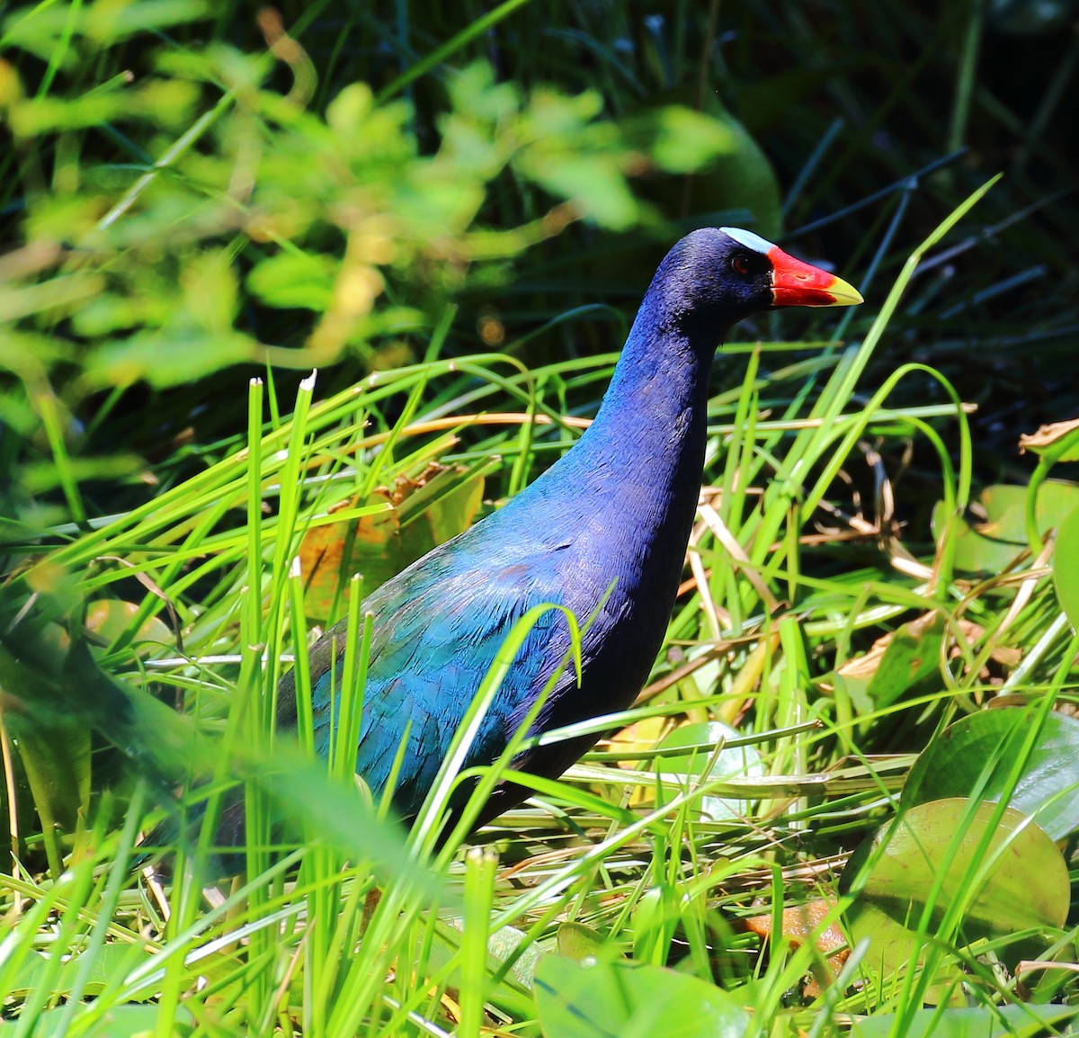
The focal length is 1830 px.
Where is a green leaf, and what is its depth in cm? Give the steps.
Location: (951, 881)
Endpoints: (848, 911), (1062, 857)
Apparent size = √((1062 − 848)² + (911 − 857)²) = 221 px
Physical size ≈ 8.0 cm
Distance = focal length × physical size ÷ apparent size = 1830 × 8.0 ÷ 221 = 66.2 cm
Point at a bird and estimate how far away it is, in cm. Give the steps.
Location: (562, 550)
Endpoints: (377, 792), (782, 253)
Apparent size = √((782 − 377)² + (792 − 253)²) = 674 px
Physical size ≈ 26.7 cm
Distance = focal length × physical size ÷ apparent size = 1830 × 26.7 ÷ 674 = 72.5 cm
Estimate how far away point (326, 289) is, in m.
0.90
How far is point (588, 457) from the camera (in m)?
0.74
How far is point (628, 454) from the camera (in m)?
0.73
